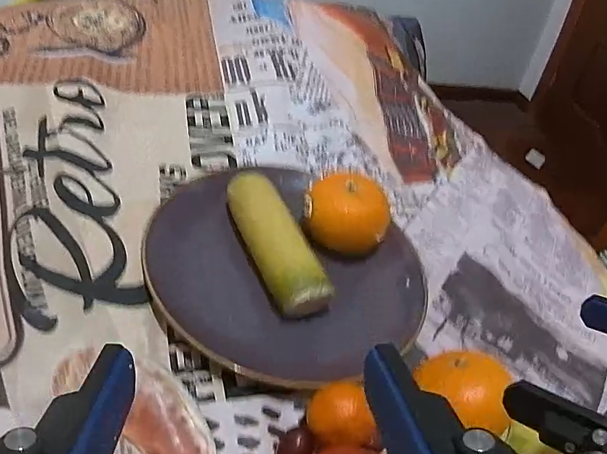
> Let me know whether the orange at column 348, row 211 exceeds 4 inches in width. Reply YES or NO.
NO
